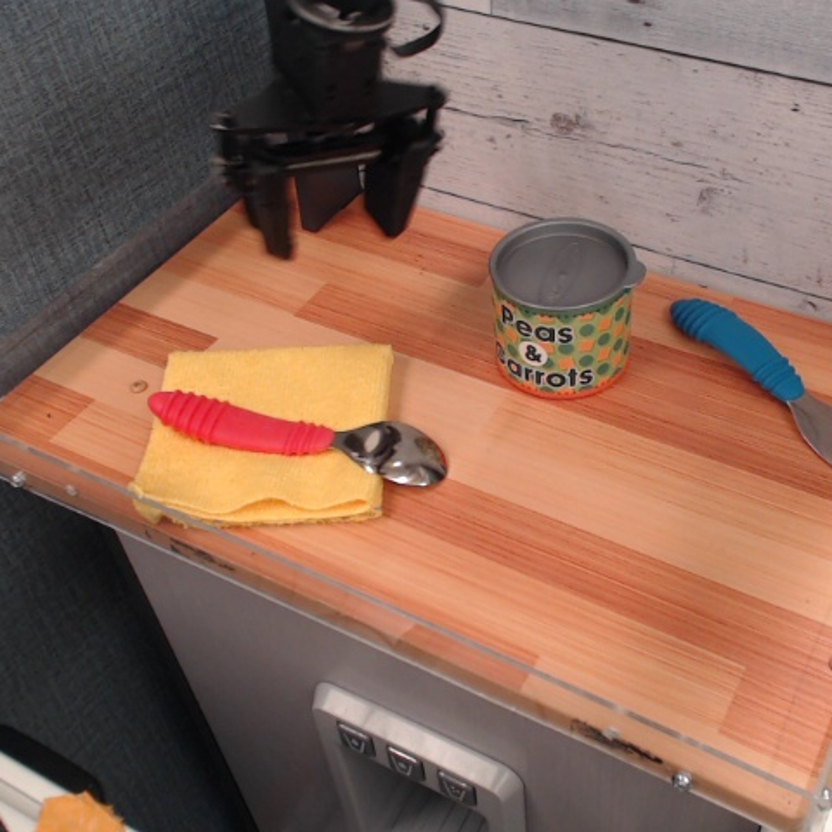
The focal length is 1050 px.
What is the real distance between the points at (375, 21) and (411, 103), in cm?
5.3
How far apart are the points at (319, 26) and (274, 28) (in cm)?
4.8
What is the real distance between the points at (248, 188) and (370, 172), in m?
0.068
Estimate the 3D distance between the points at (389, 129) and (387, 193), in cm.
2.8
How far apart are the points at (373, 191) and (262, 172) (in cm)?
7.3
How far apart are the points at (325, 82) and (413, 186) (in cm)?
7.1
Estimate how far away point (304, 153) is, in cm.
43.8
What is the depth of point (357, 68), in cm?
41.3
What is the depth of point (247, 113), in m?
0.418
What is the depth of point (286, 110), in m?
0.425
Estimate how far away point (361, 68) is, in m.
0.414
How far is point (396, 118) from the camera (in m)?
0.455
